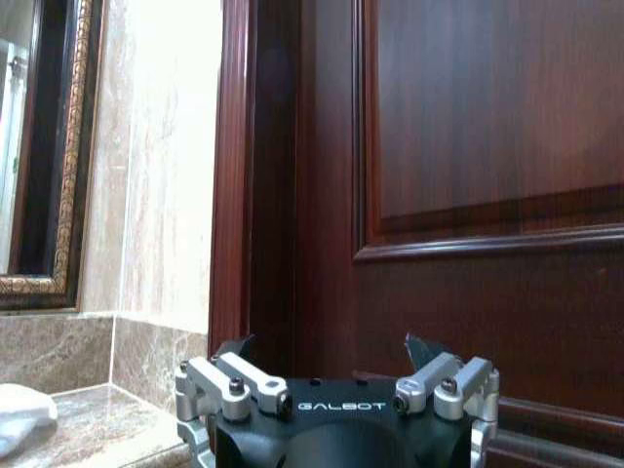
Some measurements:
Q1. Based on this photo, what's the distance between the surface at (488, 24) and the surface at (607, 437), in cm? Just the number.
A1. 35

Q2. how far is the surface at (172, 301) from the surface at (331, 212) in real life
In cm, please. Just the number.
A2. 32

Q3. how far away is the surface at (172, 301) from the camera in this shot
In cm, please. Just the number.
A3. 58

